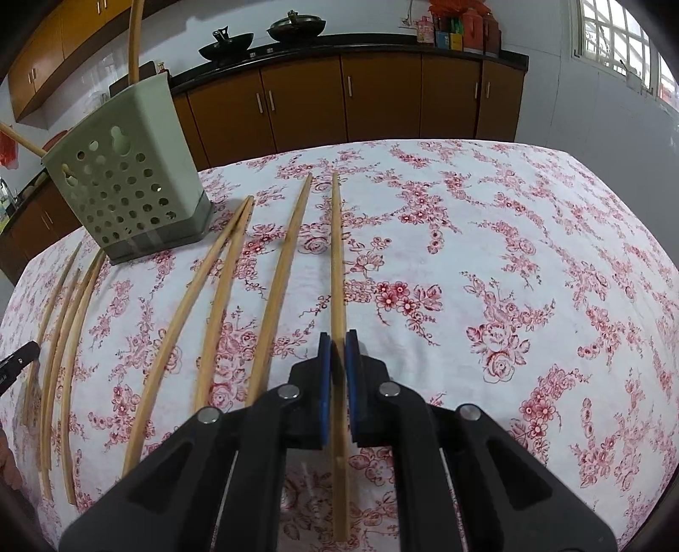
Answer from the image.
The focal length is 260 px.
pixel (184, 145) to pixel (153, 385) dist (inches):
7
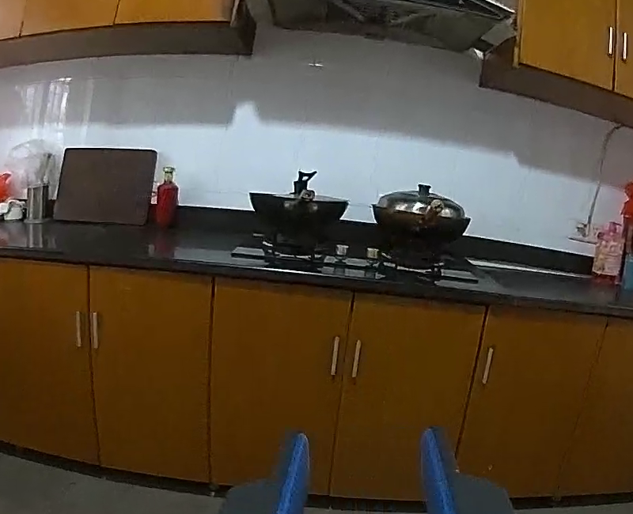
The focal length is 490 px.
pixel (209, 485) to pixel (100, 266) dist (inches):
30
